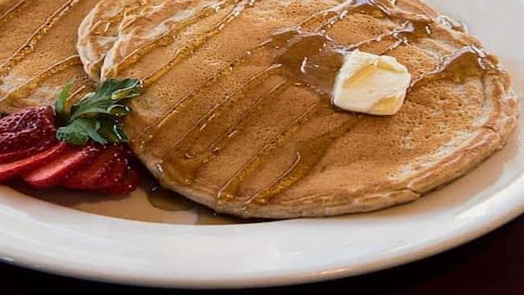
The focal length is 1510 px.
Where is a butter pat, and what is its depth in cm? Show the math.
Location: (371, 83)
Opposite edges: (334, 83), (408, 84)
Size in the image = sqrt((408 - 334)^2 + (84 - 83)^2) = 74 px
Actual size: about 2.9 cm
Depth = focal length * actual size / size in the image = 1510 * 2.9 / 74 = 59.2 cm
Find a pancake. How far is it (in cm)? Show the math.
Location: (282, 107)
Opposite edges: (102, 75), (513, 107)
Size in the image = sqrt((513 - 102)^2 + (107 - 75)^2) = 412 px
Actual size: about 16.3 cm
Depth = focal length * actual size / size in the image = 1510 * 16.3 / 412 = 59.7 cm
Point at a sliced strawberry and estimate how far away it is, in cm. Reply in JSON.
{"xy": [8, 139], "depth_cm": 57.9}
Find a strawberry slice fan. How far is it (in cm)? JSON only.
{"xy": [59, 145], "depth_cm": 57.8}
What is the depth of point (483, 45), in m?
0.649
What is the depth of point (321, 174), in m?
0.563
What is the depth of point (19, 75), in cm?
63.4
